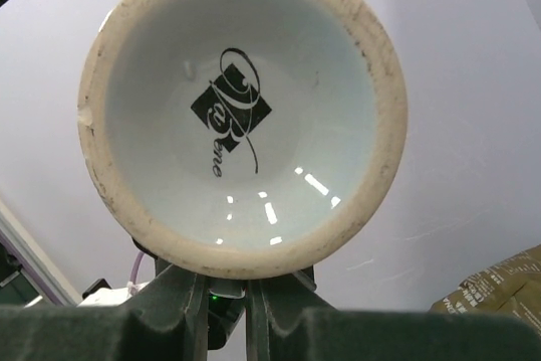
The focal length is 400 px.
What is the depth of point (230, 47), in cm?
8.2
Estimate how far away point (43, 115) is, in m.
0.77
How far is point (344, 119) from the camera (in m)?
0.08
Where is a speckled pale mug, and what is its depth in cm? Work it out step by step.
Location: (244, 111)
Opposite edges: (78, 112), (406, 112)
Apparent size = 406 - 78 = 328 px
Real size ≈ 6.7 cm
Depth = focal length * real size / apparent size = 400 * 6.7 / 328 = 8.2 cm
